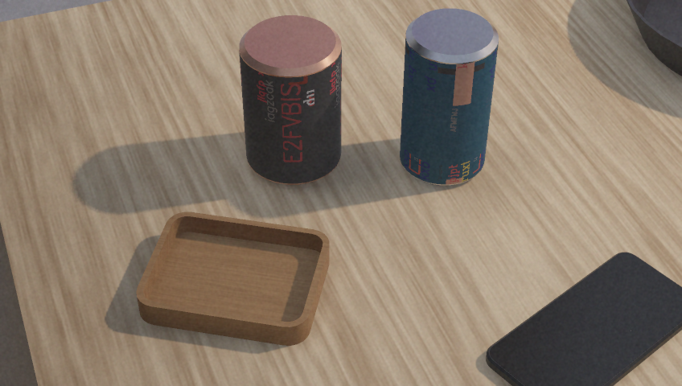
Of the point at (x=86, y=1) and the tray near (x=235, y=278), is the latter farther from the camera? Yes or no?
No
Of the point at (x=562, y=49) and the can near (x=447, y=95), is the latter farther from the camera? Yes or no?
No
What distance is the point at (x=294, y=176) from the camera at, in inches? Digits only.
34.1
depth from camera for the point at (x=594, y=315)
Answer in inches. Digits only.
30.3
Can you tell how far the point at (x=444, y=149) is from the camera, in inches? Digits only.
33.4
